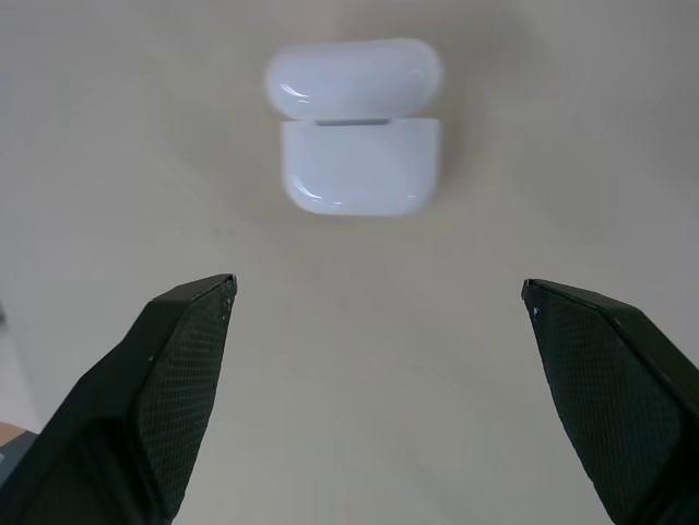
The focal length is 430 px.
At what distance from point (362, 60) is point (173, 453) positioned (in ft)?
0.318

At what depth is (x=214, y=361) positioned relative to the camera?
8.6 cm

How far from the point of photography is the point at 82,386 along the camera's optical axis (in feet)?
0.198

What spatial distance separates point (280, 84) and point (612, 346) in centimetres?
9.8

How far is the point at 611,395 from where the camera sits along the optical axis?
6.9 centimetres

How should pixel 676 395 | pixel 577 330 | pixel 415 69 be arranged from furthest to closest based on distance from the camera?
pixel 415 69 → pixel 577 330 → pixel 676 395

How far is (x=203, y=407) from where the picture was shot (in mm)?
79

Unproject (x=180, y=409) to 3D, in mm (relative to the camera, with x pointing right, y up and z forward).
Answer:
(-27, -23, 70)

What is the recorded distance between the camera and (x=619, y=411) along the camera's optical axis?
0.067m

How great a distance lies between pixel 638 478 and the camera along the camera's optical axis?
0.063 metres

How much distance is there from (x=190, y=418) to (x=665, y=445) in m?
0.071

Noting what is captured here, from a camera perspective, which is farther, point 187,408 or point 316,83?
point 316,83

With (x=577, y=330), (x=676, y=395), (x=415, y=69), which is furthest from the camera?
(x=415, y=69)

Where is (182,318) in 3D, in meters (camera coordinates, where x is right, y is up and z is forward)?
(-0.027, -0.009, 0.071)

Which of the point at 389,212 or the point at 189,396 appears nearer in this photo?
the point at 189,396

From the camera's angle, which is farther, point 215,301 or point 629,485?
point 215,301

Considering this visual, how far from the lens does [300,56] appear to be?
113mm

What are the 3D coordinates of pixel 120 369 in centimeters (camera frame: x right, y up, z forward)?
(-3.2, -1.5, 6.2)

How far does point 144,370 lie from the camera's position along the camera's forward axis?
0.200 ft

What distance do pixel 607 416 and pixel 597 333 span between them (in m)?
0.013

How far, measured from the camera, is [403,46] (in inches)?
4.30

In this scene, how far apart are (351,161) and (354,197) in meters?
0.010

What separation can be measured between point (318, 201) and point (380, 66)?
4.1 cm
